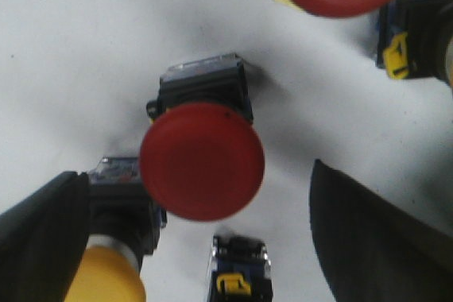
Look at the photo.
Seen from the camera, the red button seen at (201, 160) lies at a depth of 5 in.
